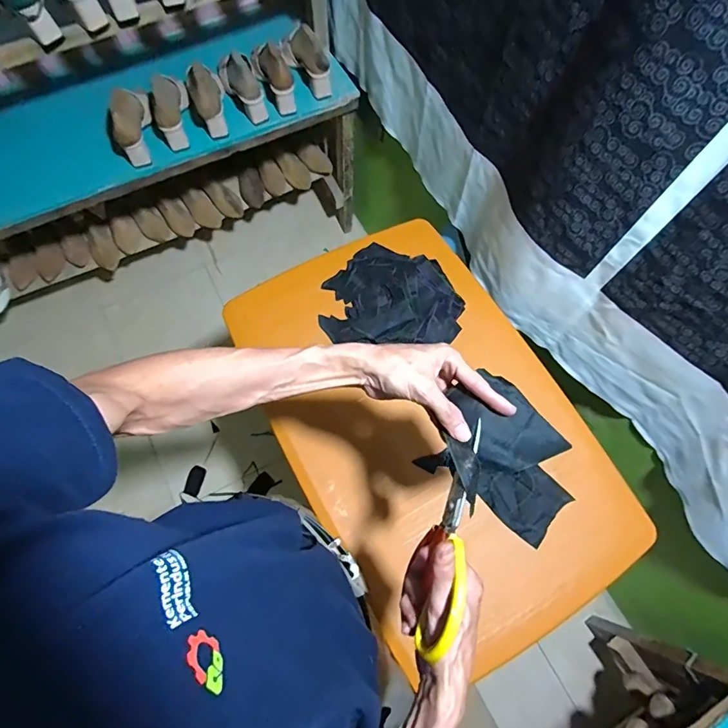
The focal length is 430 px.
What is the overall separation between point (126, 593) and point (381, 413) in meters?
0.575

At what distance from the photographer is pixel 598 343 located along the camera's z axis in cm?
78.6

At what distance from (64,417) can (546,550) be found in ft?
2.336

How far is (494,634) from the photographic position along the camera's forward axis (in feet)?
2.189

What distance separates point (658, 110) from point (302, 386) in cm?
49.8

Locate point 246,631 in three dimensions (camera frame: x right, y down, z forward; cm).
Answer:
(-7.2, 16.4, 26.6)

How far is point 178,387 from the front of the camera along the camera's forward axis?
1.314ft

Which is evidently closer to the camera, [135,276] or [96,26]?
[96,26]

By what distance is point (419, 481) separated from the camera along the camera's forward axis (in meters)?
0.732

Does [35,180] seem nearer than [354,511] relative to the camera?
No

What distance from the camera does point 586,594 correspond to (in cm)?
68.6

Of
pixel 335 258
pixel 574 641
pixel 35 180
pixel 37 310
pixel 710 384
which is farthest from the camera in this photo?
pixel 37 310

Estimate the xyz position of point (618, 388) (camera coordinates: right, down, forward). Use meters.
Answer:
(0.495, 0.047, 0.842)

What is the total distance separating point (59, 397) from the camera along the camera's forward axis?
0.283 metres

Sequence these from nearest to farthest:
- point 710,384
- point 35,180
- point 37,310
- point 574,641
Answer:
point 710,384 → point 35,180 → point 574,641 → point 37,310

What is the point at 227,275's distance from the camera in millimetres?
1717

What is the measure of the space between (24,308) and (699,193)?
1987 millimetres

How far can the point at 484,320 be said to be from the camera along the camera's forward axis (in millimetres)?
858

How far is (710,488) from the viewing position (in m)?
0.741

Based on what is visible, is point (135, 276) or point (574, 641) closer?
point (574, 641)

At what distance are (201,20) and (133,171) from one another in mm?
552

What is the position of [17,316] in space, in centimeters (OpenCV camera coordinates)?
(-126.1, -17.5, 157.6)

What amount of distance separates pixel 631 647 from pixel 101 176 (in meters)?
1.797
